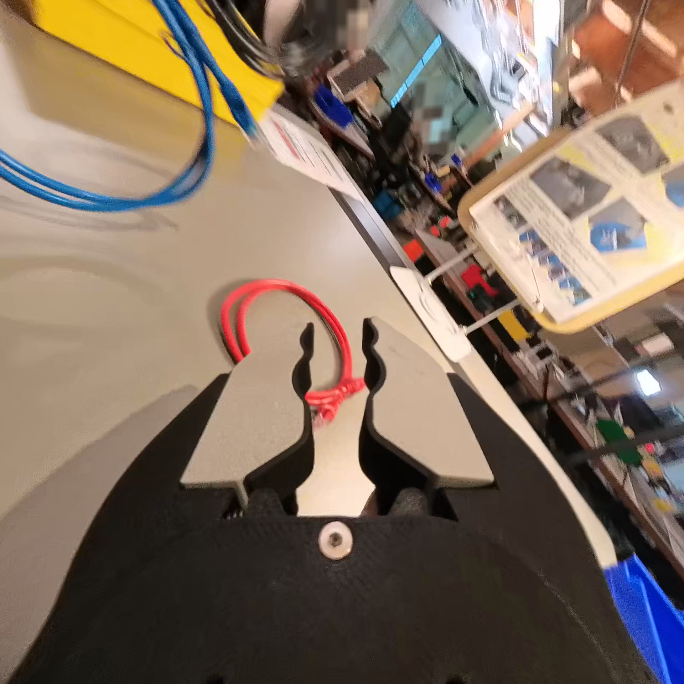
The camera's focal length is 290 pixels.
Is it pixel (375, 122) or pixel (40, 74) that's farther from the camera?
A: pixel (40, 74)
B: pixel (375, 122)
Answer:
B
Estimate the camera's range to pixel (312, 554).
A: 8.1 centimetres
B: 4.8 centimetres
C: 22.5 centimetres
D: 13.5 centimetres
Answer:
B
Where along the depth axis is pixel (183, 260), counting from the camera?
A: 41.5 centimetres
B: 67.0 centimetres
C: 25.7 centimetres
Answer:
C
